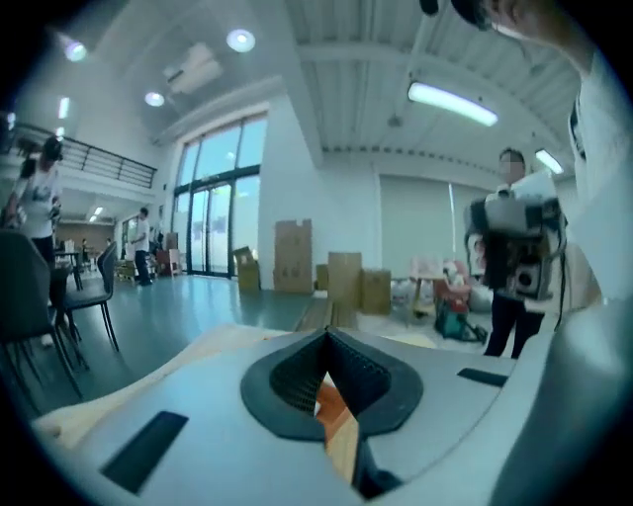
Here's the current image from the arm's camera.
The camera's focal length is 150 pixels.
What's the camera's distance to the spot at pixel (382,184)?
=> Around 278.0 centimetres.
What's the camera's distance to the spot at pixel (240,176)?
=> Around 323.3 centimetres.
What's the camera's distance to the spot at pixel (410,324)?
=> Around 193.6 centimetres.
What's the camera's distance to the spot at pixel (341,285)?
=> Around 272.5 centimetres.
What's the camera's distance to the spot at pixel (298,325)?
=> Around 169.8 centimetres.
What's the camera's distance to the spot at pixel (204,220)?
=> Around 345.5 centimetres.
